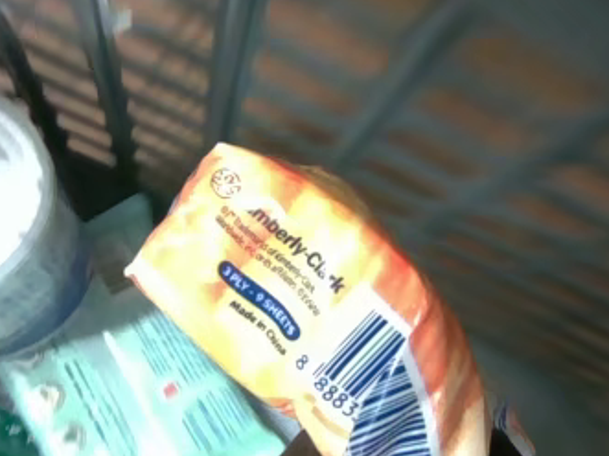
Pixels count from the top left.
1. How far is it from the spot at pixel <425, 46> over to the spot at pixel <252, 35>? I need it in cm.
roughly 4.1 cm
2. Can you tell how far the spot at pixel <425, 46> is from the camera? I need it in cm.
Close to 11.2 cm.
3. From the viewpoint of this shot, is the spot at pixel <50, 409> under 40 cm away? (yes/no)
yes
